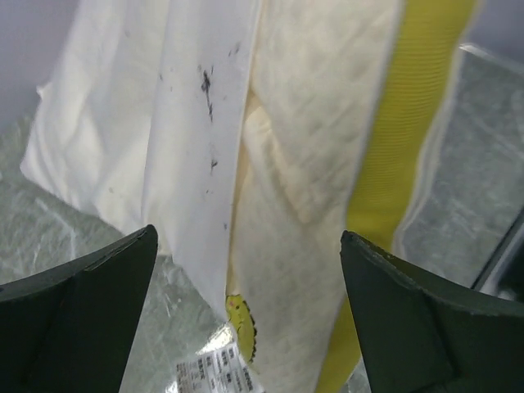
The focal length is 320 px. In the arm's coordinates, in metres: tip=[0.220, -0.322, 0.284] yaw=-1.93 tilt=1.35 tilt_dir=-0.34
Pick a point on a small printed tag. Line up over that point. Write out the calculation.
Small printed tag: at (217, 371)
Going straight down, the gripper lands at: (273, 312)
Error right in the image ≈ -0.064 m
Error up in the image ≈ -0.065 m
Image right, in the arm's axes = (cos(yaw), sin(yaw)) = (cos(-1.93), sin(-1.93)) = (-0.352, -0.936)
Image up, in the arm's axes = (-sin(yaw), cos(yaw)) = (0.936, -0.352)
Move = error right * image right + error up * image up = -0.064 * (-0.352, -0.936) + (-0.065) * (0.936, -0.352) = (-0.038, 0.083) m
Target = tip + move = (0.220, -0.322) + (-0.038, 0.083) = (0.182, -0.239) m
Distance to move = sqrt((-0.038)^2 + 0.083^2) = 0.091 m
Lined up before the move (within 0.02 m)? 0.091 >= 0.02, so no
